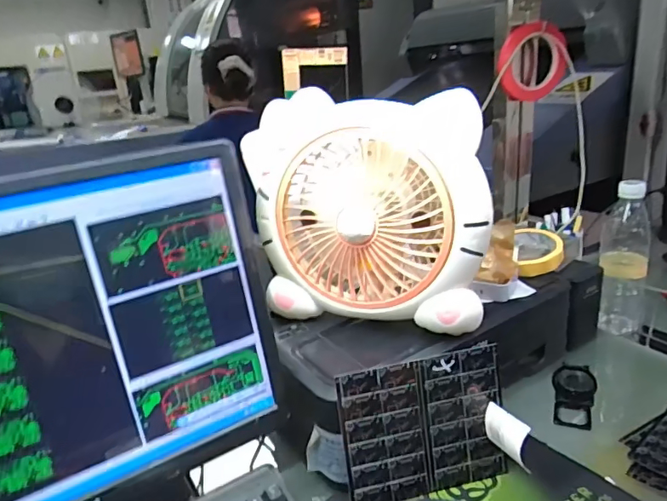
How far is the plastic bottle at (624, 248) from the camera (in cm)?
76.3
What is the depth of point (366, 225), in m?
0.513
